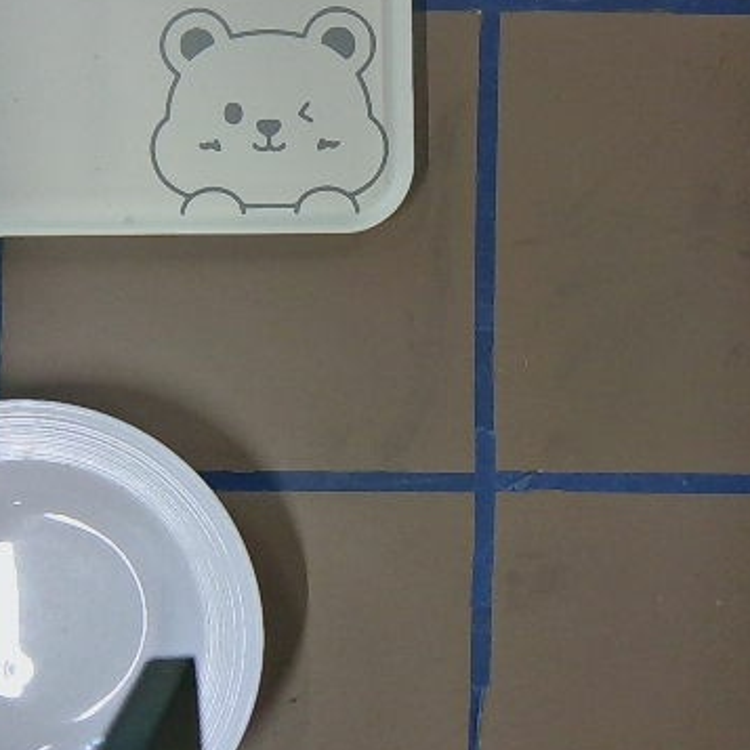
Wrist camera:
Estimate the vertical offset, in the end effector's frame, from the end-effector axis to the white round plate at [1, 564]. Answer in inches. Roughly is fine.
Down 4 inches

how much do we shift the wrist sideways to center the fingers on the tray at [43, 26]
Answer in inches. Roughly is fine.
Left 8 inches

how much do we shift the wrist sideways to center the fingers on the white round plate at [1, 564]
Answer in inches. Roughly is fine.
Left 9 inches

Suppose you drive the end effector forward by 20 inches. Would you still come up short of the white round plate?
No

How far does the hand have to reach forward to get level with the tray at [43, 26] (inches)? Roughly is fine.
Approx. 13 inches

